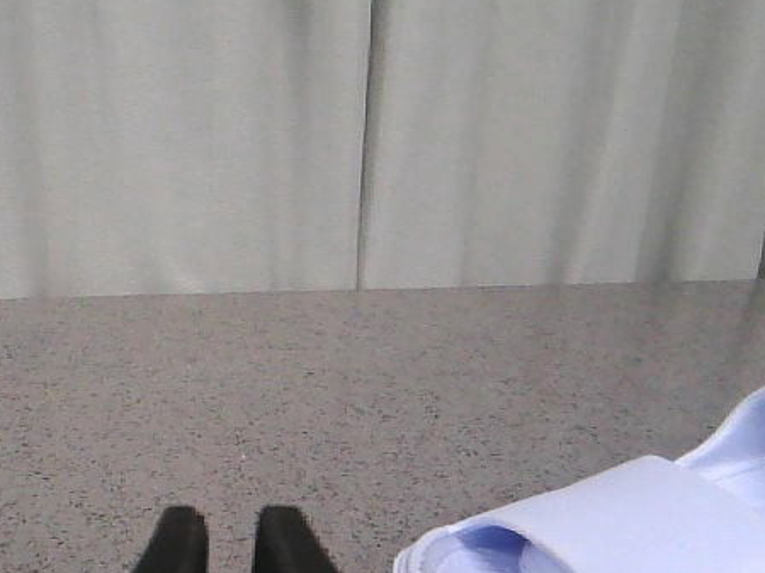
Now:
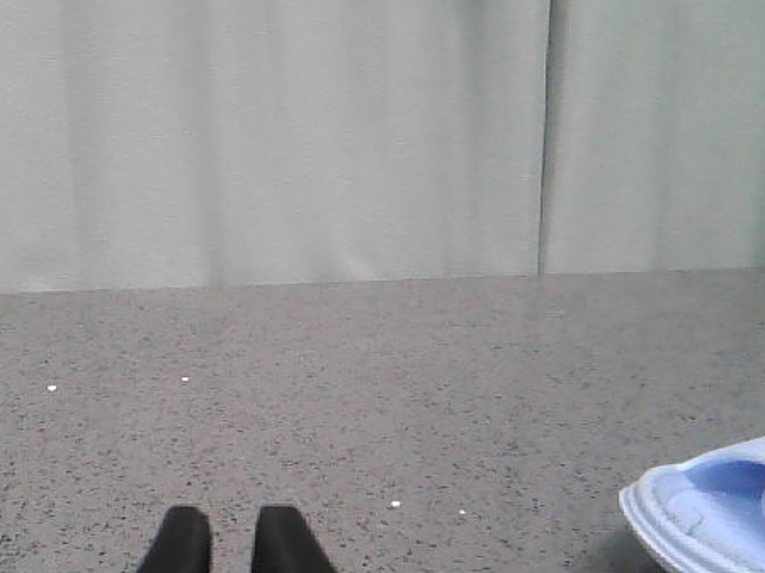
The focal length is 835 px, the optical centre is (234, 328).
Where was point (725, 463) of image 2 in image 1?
[486, 526]
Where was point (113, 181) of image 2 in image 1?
out of view
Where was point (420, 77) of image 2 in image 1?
[246, 94]
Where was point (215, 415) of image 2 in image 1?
[21, 459]
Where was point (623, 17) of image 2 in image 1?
[436, 48]
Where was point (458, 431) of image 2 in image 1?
[263, 473]
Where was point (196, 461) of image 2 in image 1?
out of view
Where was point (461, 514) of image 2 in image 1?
hidden
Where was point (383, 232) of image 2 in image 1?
[209, 245]
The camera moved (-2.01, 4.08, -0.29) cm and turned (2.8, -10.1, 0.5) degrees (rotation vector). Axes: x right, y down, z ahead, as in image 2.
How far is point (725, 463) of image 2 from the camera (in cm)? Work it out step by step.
Match in image 1: (486, 526)
Lens distortion: small
Without the rotation = (486, 526) rotated by (-2.8, 10.1, -0.5) degrees = (664, 583)
Shift in y = 583 - 463 = 120 px
Pixels from centre = 583 - 328 = 255 px
Depth = (focal length · move down - pixels from centre · move ahead) / shift = (835 · 4.08 - 255 · (-0.29)) / 120 = (3406.8 - (-73.95)) / 120 = 3480.75 / 120 = 29.0 cm
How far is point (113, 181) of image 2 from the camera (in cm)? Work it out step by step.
Match in image 1: out of view, so can't triangulate
Estimated depth ≈ 60.1 cm
